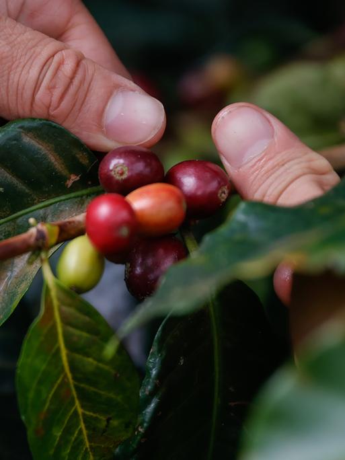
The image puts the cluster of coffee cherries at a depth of 8.1 inches.
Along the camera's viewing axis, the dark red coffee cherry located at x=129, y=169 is 8.7 inches out.
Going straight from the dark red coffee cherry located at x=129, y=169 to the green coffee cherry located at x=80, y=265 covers 1.2 inches.
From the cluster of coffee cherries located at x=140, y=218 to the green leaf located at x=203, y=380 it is 1.9 inches.
